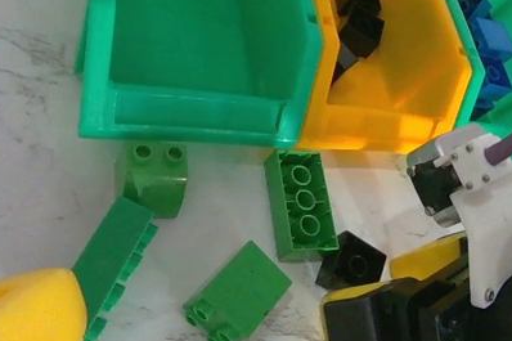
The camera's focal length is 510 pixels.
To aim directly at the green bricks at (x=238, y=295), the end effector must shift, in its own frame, down.
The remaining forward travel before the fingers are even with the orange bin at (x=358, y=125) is 21.9 centimeters.
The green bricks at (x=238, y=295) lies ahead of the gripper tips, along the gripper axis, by 10.6 centimeters.
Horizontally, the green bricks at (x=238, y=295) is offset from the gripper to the left.
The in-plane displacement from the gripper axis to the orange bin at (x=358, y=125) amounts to 1.3 centimeters right and 7.8 centimeters down.
